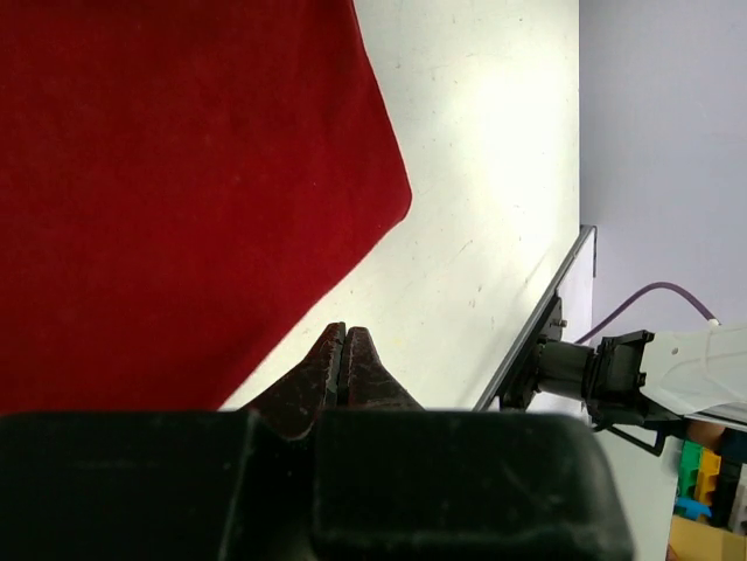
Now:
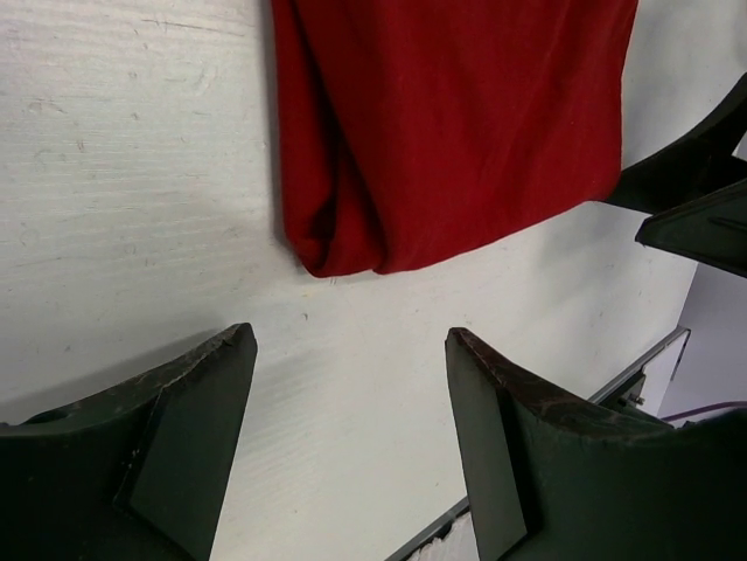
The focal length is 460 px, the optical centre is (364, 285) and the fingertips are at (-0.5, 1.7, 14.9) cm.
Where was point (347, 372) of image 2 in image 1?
out of view
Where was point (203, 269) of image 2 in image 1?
out of view
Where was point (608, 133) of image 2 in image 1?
[380, 161]
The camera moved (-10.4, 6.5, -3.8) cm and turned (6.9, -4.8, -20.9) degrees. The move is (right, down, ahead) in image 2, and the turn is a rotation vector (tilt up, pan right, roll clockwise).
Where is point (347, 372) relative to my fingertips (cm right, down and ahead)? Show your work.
Match in image 1: out of view, so can't triangulate
Depth ≈ 20.8 cm
Right of the camera = (x - centre x) · depth / focal length = (347 - 364) · 20.8 / 460 = -0.8 cm
Down from the camera = (y - centre y) · depth / focal length = (372 - 285) · 20.8 / 460 = 3.9 cm
Offset = (right, down, depth) - fingertips = (-0.8, 3.9, 20.8) - (-0.5, 1.7, 14.9) = (-0.3, 2.2, 5.9) cm
Between the fingers? no
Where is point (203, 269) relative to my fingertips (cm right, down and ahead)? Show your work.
Match in image 1: out of view, so can't triangulate
Depth ≈ 14.5 cm
Right of the camera = (x - centre x) · depth / focal length = (203 - 364) · 14.5 / 460 = -5.1 cm
Down from the camera = (y - centre y) · depth / focal length = (269 - 285) · 14.5 / 460 = -0.5 cm
Offset = (right, down, depth) - fingertips = (-5.1, -0.5, 14.5) - (-0.5, 1.7, 14.9) = (-4.6, -2.2, -0.4) cm
Between the fingers? maybe
